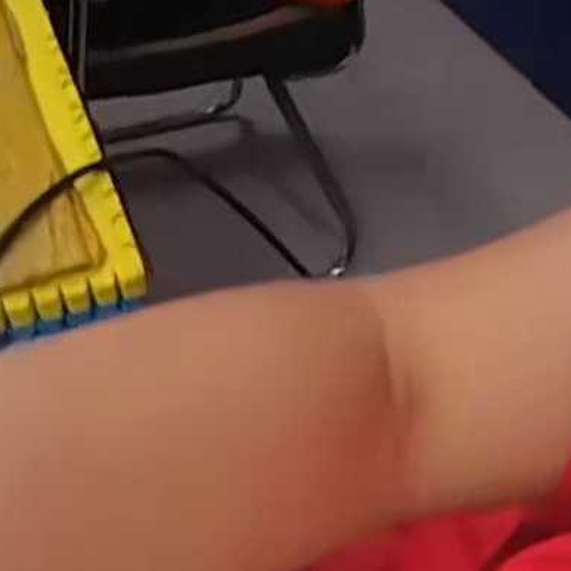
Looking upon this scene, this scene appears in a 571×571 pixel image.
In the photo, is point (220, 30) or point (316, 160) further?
point (316, 160)

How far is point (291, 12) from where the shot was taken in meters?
1.039

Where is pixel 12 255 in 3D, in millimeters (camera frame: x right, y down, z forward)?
(-111, -13, 402)

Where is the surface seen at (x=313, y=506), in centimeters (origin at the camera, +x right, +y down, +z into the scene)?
(0.9, 6.4, 28.3)

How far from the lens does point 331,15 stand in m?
1.053

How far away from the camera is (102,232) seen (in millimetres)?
417

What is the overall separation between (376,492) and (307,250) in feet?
3.838

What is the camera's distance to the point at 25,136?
18.12 inches

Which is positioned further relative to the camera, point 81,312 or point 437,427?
point 81,312

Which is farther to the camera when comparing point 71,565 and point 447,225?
point 447,225

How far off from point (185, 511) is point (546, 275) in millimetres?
117

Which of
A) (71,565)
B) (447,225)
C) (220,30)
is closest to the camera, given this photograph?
(71,565)

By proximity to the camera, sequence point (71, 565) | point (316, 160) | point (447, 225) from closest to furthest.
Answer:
point (71, 565) → point (316, 160) → point (447, 225)

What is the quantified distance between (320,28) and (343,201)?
409mm

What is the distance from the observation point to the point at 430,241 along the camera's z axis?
1554 mm

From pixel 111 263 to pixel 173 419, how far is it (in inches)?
6.51

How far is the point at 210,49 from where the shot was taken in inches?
42.02

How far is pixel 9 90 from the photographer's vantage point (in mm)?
489

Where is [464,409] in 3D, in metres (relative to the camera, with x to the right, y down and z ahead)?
(0.052, 0.036, 0.278)

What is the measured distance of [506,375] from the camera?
271mm

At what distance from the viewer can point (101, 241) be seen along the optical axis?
41.3cm

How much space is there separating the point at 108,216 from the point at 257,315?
167 mm

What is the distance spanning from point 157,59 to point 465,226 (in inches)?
25.81
